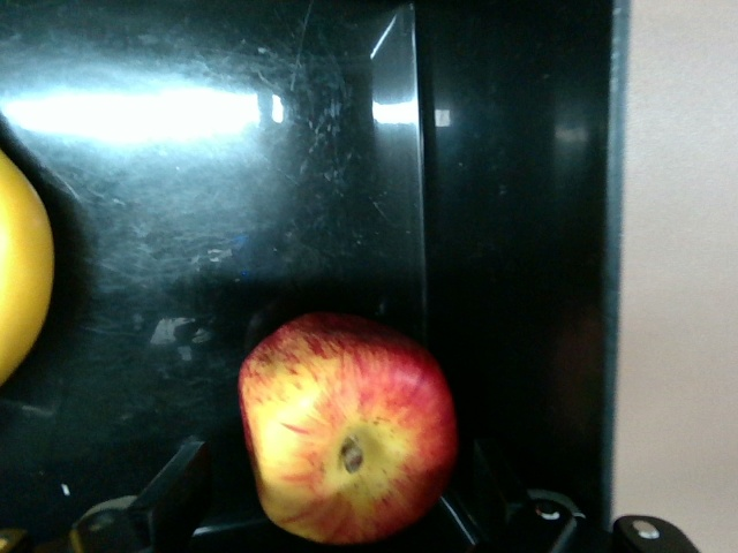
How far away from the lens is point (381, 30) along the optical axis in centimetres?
17.2

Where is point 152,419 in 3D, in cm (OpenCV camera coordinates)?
(-8.6, 5.4, 17.3)

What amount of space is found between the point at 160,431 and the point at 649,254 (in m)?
0.24

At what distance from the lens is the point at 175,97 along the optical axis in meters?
0.16

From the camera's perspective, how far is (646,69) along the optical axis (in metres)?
0.20

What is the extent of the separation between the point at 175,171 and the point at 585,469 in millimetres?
161

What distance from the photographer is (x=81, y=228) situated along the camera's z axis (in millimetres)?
157

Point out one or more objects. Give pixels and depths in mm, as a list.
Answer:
- red-and-yellow apple [346,427]: 131 mm

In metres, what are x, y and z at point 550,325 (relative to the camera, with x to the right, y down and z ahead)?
(0.048, 0.012, 0.120)

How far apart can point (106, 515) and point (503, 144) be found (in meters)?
0.14

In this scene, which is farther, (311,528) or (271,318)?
(271,318)

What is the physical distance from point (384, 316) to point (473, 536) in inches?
3.73

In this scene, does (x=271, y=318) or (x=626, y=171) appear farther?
(x=626, y=171)

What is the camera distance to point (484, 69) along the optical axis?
0.442 feet

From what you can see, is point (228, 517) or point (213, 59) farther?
point (228, 517)

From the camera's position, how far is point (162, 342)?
6.68 inches

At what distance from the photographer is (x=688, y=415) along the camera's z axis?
0.24 metres

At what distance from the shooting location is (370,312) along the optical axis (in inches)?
7.42
